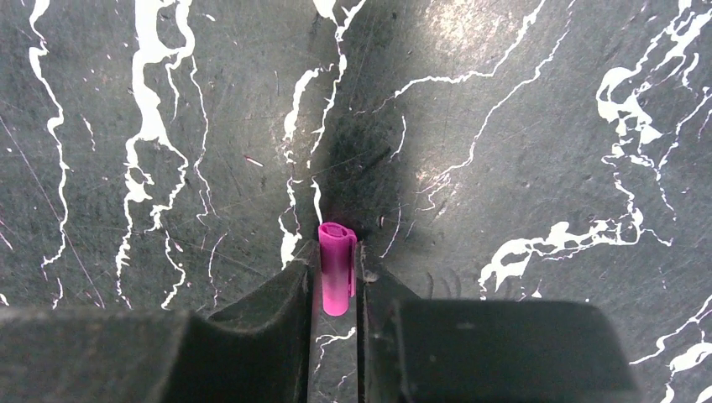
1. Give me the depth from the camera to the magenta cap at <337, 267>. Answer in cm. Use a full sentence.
Relative to the camera, the magenta cap at <337, 267> sits at a depth of 14.2 centimetres.
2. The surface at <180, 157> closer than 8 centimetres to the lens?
no
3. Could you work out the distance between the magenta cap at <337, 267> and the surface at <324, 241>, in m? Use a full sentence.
Between the magenta cap at <337, 267> and the surface at <324, 241>, the distance is 0.012 metres.
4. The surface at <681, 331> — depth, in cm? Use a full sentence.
From the lens, the surface at <681, 331> is about 16.2 centimetres away.
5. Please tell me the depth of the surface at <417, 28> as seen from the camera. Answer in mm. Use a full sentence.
From where the picture was taken, the surface at <417, 28> is about 114 millimetres away.
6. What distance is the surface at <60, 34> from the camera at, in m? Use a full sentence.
The surface at <60, 34> is at a depth of 0.120 metres.
